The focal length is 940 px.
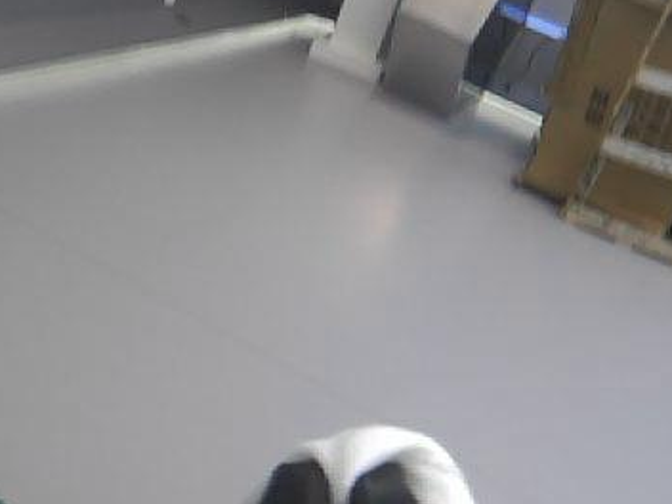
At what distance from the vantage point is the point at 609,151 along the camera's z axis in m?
2.510

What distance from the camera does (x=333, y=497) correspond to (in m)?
0.109

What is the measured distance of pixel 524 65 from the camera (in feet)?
11.532

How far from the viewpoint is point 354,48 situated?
3131 mm

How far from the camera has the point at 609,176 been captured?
2555 mm

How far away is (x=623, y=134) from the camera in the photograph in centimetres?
252.3
